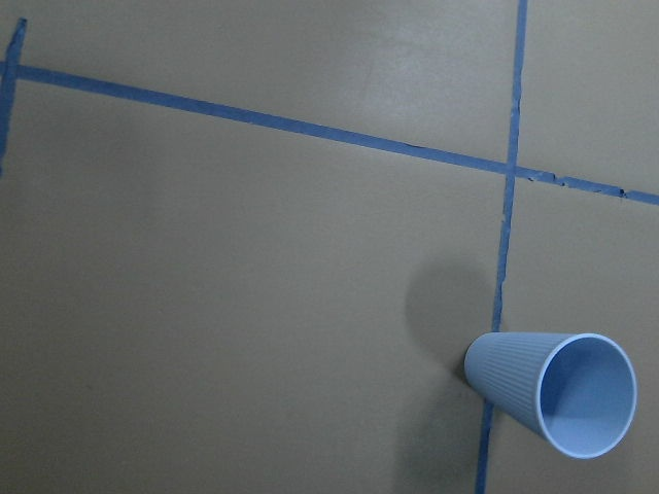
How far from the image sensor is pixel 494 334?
0.402m

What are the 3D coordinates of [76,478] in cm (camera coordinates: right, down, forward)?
(-17.5, 15.8, 33.0)

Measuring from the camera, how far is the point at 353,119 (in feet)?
1.288

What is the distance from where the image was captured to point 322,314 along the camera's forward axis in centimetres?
38.1

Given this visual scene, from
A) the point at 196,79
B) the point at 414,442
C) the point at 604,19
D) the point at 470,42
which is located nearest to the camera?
the point at 196,79

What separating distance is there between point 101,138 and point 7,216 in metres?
0.082

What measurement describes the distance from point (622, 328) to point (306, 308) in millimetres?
313

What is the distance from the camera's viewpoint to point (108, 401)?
33.7 cm

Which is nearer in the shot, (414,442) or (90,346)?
(90,346)

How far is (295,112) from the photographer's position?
0.379 metres

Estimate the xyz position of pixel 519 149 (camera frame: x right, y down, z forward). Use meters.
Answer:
(0.172, -0.091, 0.434)

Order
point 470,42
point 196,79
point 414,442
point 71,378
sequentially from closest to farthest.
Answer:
point 71,378 → point 196,79 → point 414,442 → point 470,42

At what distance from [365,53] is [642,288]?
1.146 ft

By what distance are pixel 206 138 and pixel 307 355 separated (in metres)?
0.184

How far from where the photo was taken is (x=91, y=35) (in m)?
0.341

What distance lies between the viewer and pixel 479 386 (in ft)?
1.282

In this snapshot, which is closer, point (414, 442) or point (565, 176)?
point (414, 442)

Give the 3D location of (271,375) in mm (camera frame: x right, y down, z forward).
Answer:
(-45, 96, 368)

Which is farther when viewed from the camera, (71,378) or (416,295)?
(416,295)

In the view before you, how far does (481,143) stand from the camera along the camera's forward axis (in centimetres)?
42.4

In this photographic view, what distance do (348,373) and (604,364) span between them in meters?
0.189

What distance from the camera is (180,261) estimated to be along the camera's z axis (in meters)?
0.353

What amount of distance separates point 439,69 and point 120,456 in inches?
15.56
